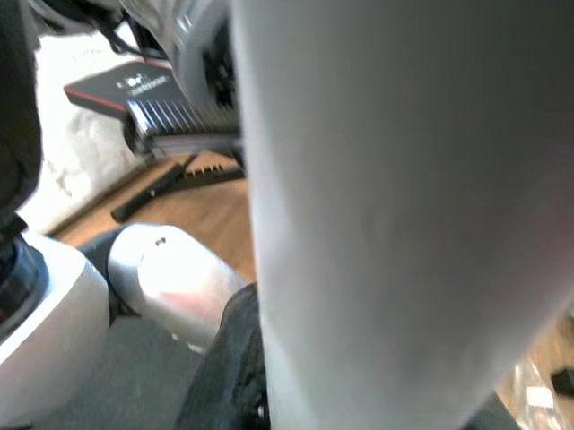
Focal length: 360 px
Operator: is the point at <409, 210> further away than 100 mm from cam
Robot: No
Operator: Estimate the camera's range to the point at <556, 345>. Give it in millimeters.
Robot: Its depth is about 799 mm.
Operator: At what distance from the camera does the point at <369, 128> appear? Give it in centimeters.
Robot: 3.9 cm from the camera.
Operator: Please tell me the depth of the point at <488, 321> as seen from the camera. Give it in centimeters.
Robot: Its depth is about 4.6 cm.
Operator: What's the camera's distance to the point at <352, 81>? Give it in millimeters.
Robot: Depth: 38 mm.
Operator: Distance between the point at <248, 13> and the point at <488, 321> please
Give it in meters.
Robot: Approximately 0.057 m.
